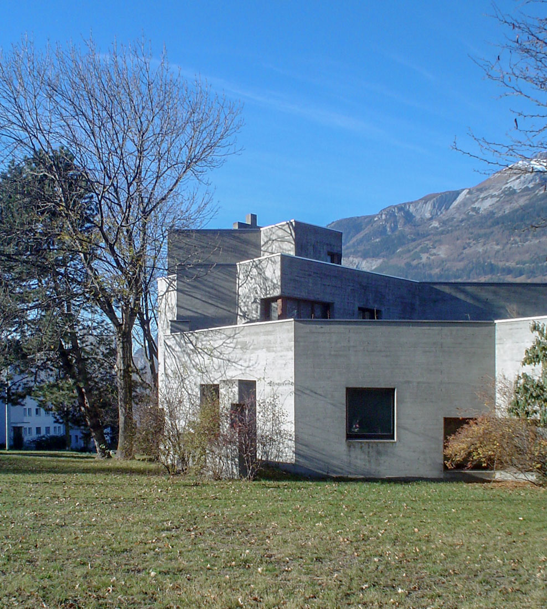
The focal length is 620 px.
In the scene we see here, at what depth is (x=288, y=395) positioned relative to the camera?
18.5 m

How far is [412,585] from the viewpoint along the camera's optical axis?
273 inches

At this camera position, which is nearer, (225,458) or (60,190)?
(225,458)

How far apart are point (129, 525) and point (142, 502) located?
2.57 metres

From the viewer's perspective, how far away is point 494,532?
9.64 m

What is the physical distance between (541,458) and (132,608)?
1208 cm

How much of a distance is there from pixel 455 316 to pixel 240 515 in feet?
63.9

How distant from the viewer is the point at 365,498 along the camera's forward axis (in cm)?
1341

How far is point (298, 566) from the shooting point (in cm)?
761

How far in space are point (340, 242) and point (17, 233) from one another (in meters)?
14.6

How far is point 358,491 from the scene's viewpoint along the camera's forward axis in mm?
14555

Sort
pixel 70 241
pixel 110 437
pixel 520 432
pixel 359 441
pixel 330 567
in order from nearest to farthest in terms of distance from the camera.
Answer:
pixel 330 567, pixel 520 432, pixel 359 441, pixel 70 241, pixel 110 437

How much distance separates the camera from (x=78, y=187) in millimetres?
23906

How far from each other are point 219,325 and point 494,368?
11.6 meters

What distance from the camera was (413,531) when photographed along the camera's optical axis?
9.77 metres

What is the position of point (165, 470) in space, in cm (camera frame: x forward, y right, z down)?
(1903, -329, 506)

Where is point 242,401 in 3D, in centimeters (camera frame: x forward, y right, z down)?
(1836, -90, 285)

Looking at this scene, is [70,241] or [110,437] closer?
[70,241]

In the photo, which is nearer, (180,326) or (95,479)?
(95,479)

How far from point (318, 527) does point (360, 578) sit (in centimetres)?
284

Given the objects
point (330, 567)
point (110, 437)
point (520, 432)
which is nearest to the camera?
point (330, 567)

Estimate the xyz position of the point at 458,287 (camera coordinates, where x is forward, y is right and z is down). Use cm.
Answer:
(2844, 842, -80)

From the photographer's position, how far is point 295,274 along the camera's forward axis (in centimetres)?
2358
